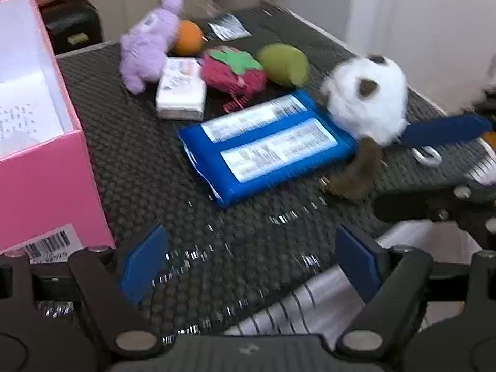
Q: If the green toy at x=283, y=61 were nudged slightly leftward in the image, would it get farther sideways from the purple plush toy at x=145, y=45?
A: No
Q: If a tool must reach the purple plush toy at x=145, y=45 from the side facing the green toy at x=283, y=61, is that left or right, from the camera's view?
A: Right
